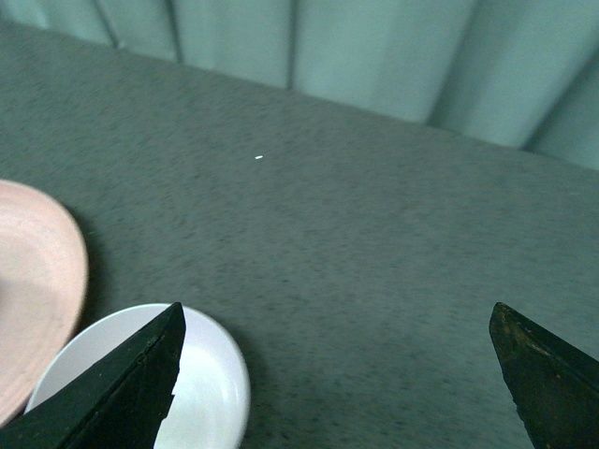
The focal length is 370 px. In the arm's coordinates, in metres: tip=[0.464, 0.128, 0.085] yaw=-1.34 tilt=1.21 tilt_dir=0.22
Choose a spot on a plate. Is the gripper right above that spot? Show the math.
Plate: pixel (209, 412)
Spot straight below the gripper: (300, 439)
Offset right in the image: about -0.060 m
Offset up in the image: about 0.014 m
Image right, in the arm's axes = (cos(yaw), sin(yaw)) = (cos(-1.34), sin(-1.34)) = (0.229, -0.973)
Image up, in the arm's axes = (-sin(yaw), cos(yaw)) = (0.973, 0.229)
Move = offset right * image right + offset up * image up = -0.060 * (0.229, -0.973) + 0.014 * (0.973, 0.229) = (0.000, 0.062) m
Target = tip + move = (0.464, 0.128) + (0.000, 0.062) = (0.464, 0.190) m
Distance to move = sqrt(0.000^2 + 0.062^2) = 0.062 m
Lined up (within 0.02 m)? 0.062 >= 0.02, so no
